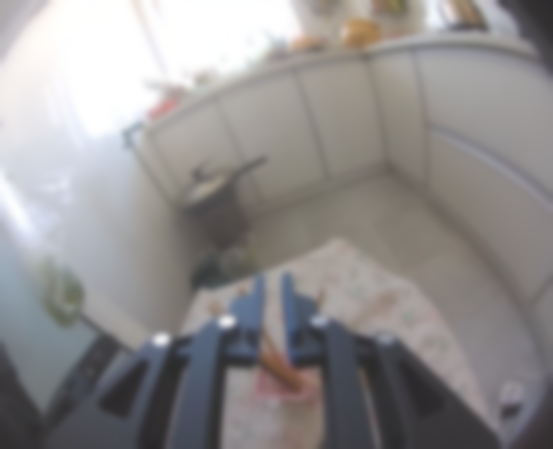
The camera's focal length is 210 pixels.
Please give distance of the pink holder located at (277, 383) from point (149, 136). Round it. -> About 46 inches.
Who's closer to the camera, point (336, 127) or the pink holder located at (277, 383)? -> The pink holder located at (277, 383).
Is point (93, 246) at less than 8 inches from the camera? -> No.
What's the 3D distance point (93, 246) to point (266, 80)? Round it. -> About 38 inches.
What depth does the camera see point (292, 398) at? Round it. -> About 9 inches.
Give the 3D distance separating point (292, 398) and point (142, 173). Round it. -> About 38 inches.
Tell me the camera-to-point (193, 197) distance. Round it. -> About 33 inches.
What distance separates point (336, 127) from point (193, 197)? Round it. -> About 31 inches.
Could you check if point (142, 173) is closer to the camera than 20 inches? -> No.
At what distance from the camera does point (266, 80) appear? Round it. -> About 32 inches.
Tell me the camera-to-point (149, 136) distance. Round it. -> About 35 inches.
